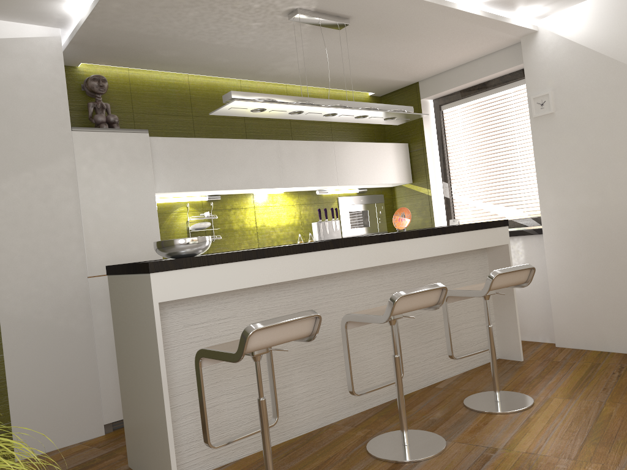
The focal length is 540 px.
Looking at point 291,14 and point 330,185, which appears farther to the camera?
point 330,185

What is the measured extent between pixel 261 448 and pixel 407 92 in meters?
4.12

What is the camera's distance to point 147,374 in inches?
106

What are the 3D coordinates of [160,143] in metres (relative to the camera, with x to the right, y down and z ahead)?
(-1.17, -0.70, 4.17)

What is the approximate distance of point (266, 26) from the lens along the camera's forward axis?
3798 mm

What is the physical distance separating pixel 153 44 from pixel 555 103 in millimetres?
3199

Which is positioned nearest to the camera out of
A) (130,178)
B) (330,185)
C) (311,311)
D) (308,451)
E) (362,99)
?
(311,311)

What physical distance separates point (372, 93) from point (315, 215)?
1.60 meters

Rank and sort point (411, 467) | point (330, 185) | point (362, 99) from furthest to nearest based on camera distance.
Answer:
point (362, 99) > point (330, 185) > point (411, 467)

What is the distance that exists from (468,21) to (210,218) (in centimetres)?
263

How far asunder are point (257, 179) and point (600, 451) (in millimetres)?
3181

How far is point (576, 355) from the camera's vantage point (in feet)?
14.1

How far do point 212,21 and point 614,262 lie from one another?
11.4 feet

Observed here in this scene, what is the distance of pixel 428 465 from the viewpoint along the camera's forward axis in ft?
8.64

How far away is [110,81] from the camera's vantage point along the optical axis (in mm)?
4307

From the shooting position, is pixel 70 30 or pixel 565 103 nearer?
pixel 70 30

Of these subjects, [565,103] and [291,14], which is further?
[565,103]

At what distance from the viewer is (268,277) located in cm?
293

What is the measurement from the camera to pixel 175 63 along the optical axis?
4345 mm

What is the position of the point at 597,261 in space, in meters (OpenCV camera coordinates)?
(2.25, 0.21, 4.31)

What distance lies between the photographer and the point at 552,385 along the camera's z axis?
362 cm

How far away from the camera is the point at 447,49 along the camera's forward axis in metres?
4.76

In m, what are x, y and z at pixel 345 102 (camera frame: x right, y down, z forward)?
(0.22, -0.91, 3.74)
